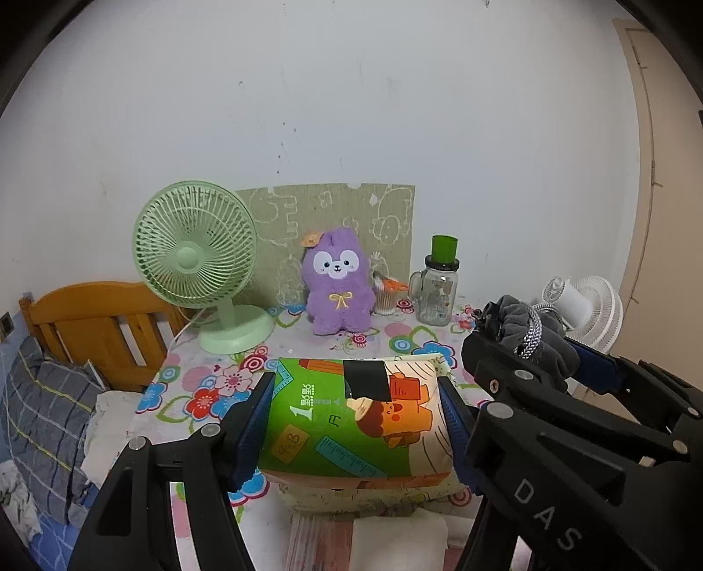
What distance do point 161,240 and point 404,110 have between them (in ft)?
1.761

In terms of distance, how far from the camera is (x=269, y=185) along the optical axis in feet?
1.702

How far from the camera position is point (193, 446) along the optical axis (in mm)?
60

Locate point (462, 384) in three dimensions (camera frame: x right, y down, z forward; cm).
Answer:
(17.7, 12.7, 40.6)

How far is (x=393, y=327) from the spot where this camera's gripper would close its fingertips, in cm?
43.8

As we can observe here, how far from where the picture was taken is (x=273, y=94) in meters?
0.419

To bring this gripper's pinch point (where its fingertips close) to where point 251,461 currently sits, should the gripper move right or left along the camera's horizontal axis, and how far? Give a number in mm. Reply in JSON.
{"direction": "left", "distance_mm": 33}

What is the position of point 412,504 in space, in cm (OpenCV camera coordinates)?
(6.4, 21.9, 23.6)

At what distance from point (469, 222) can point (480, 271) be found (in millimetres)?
147

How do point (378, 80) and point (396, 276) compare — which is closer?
point (378, 80)

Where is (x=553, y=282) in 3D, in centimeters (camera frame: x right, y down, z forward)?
(56.8, -7.0, 61.5)

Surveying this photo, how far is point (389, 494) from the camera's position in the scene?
205 millimetres

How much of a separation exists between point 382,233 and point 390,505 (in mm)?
535

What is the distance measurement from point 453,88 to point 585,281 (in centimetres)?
67.7

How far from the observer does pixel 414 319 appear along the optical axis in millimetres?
588

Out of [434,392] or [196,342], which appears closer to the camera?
[434,392]

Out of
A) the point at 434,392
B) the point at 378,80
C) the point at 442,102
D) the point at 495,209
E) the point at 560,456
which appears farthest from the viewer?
the point at 495,209

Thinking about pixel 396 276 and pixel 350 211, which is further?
pixel 396 276

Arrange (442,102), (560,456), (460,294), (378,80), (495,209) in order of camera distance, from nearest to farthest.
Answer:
(560,456)
(378,80)
(442,102)
(495,209)
(460,294)

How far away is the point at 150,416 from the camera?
0.316 metres

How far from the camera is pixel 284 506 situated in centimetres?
23.4

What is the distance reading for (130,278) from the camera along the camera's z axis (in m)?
0.536

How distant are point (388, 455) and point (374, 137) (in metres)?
0.586

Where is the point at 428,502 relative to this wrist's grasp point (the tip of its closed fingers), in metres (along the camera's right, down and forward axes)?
(0.083, 0.184, 0.105)

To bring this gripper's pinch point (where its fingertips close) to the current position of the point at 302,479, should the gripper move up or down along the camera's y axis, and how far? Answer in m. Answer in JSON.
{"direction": "down", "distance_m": 0.028}

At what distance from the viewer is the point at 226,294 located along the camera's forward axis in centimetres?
42.1
